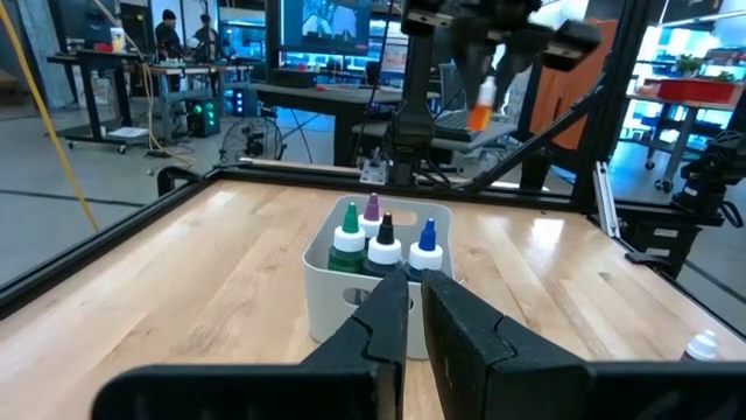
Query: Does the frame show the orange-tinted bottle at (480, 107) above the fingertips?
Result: yes
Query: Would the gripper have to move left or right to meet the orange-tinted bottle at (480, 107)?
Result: right
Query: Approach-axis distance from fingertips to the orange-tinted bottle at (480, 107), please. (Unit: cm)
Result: 26.1
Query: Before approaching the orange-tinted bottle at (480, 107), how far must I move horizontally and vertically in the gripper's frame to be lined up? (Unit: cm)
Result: right: 8.5, up: 2.9
